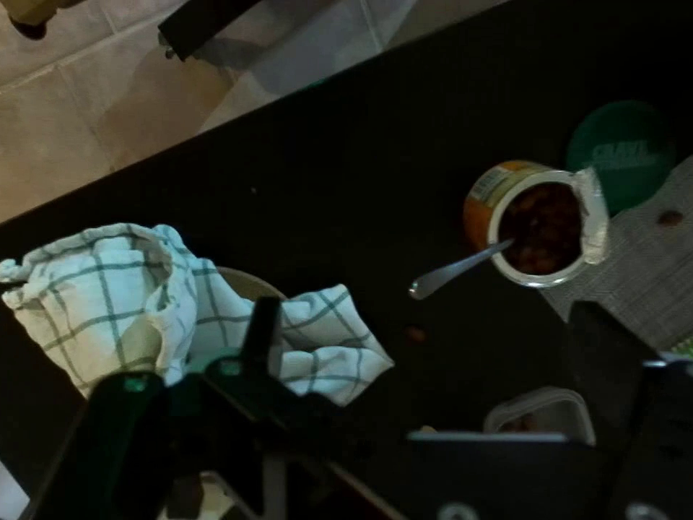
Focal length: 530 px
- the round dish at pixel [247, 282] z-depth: 42.8 cm.
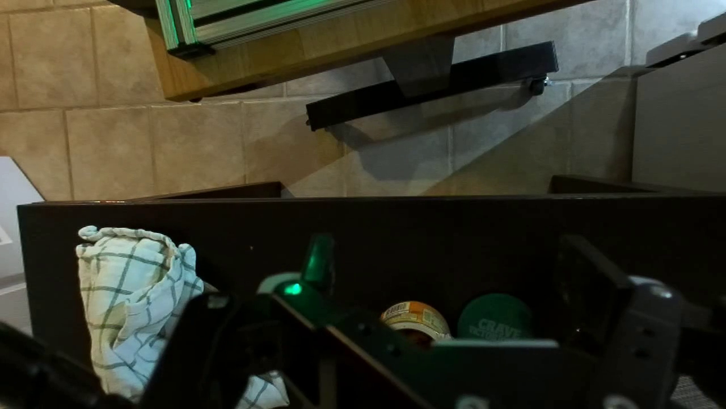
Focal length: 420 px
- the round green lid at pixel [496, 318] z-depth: 44.0 cm.
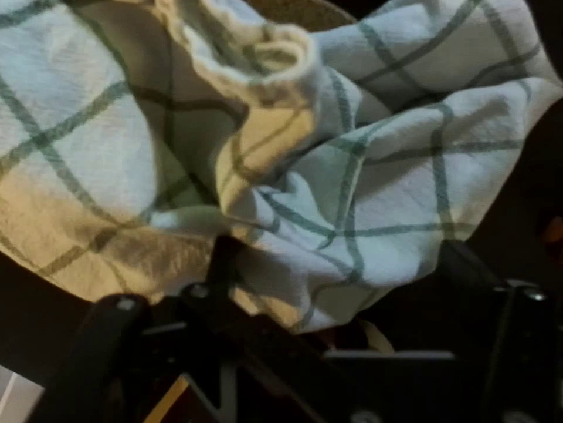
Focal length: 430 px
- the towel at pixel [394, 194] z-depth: 17.6 cm.
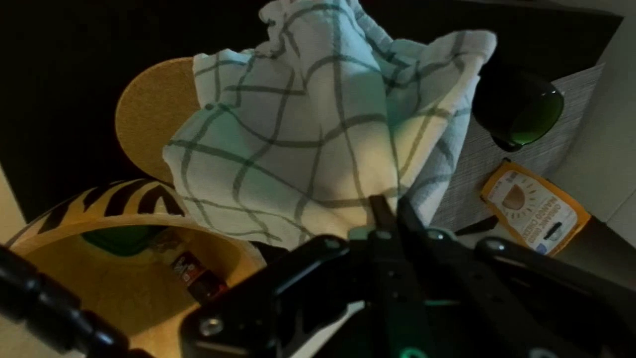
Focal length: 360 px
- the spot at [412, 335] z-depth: 7.4 cm.
